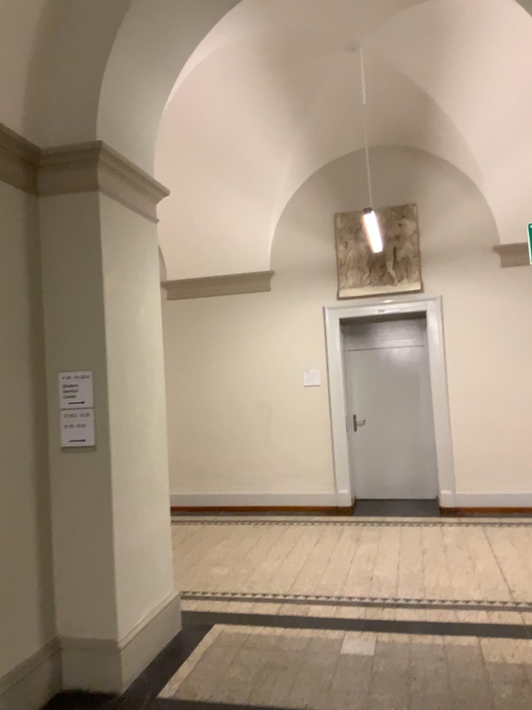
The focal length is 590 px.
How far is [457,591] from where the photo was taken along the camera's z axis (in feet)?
14.2

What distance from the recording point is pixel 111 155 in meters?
3.59

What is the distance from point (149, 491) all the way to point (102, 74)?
2.51 m

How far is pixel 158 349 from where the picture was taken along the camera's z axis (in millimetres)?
3961

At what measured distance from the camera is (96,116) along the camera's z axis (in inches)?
135

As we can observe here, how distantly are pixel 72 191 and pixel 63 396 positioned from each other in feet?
3.83

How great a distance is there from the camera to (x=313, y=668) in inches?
131

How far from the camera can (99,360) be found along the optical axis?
326cm

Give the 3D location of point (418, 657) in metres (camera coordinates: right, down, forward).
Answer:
(0.89, 1.79, 3.39)

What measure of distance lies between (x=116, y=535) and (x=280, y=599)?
1.70m

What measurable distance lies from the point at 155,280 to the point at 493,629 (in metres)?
3.17

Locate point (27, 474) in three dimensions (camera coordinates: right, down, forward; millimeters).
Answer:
(-1286, 688, 3188)

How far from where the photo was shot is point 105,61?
3.40 meters

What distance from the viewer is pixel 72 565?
10.6 feet

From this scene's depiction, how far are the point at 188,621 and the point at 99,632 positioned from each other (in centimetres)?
103

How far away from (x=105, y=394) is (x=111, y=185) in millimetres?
1273

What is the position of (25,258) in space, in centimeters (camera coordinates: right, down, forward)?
(-134, -50, 328)

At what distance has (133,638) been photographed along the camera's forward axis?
336 cm
